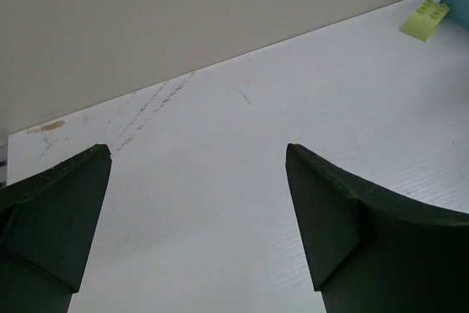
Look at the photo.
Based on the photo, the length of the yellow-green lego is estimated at 0.051 meters.
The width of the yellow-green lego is 0.032 meters.
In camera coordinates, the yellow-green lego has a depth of 0.399 meters.
